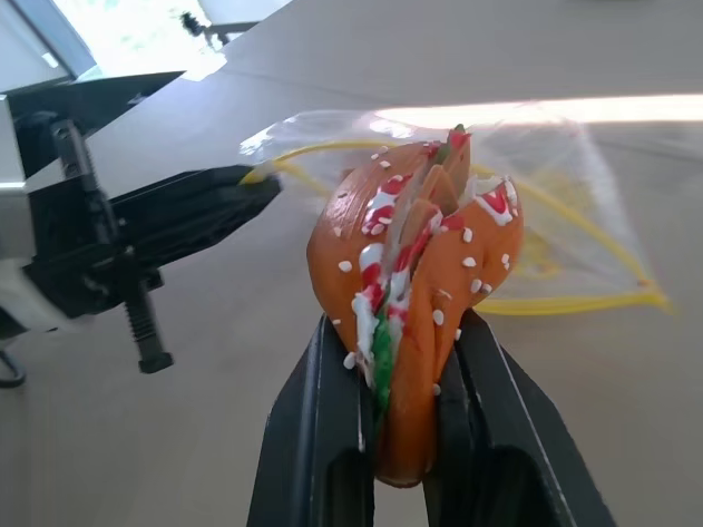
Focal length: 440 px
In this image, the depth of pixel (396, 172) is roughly 8.9 cm.
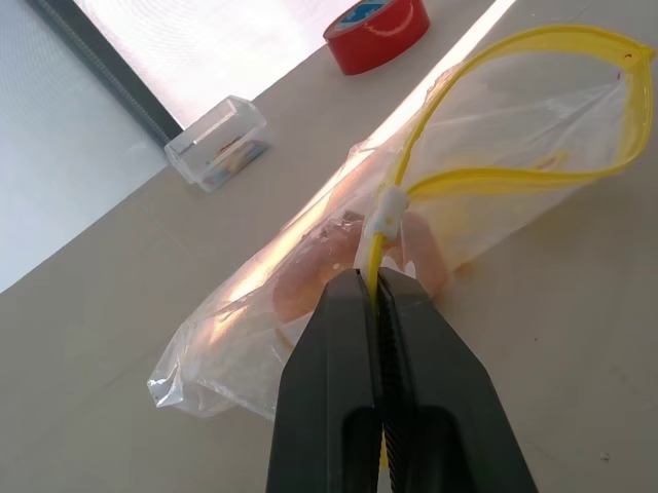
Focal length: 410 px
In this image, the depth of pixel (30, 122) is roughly 73.9 cm.
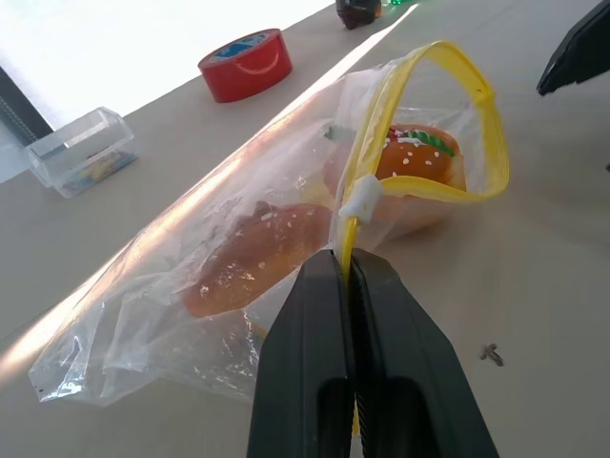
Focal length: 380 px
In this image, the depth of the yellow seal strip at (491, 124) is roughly 17.3 cm.
